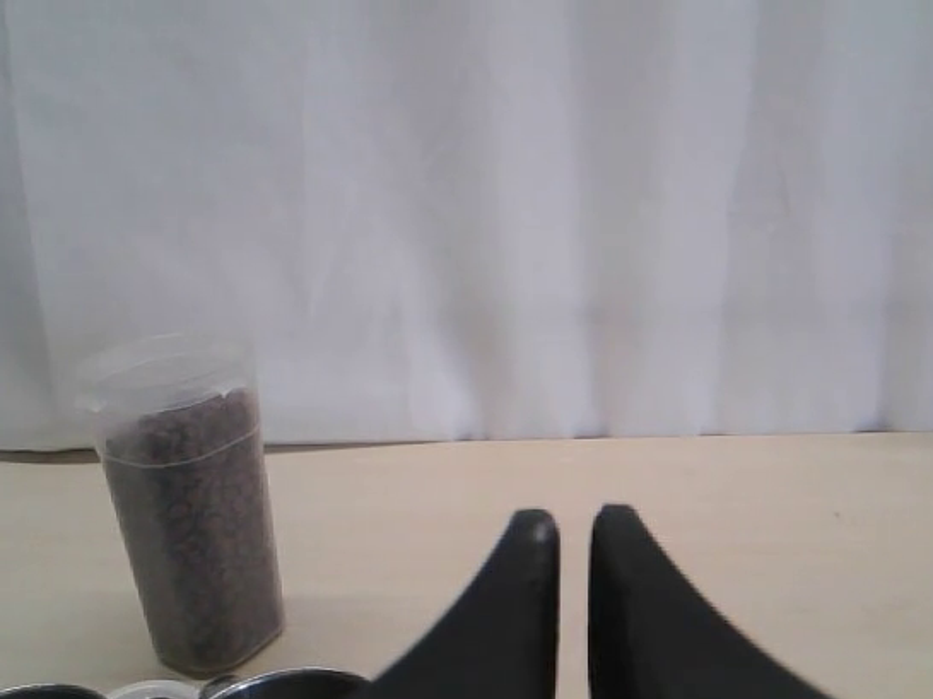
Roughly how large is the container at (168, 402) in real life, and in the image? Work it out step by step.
Physical size ≈ 18.2 cm
Edges: (150, 338), (250, 655)
Size in pixels = √((250 - 150)² + (655 - 338)²) = 332 px
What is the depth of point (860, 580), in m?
0.531
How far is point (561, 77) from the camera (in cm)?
62.3
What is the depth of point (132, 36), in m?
0.617
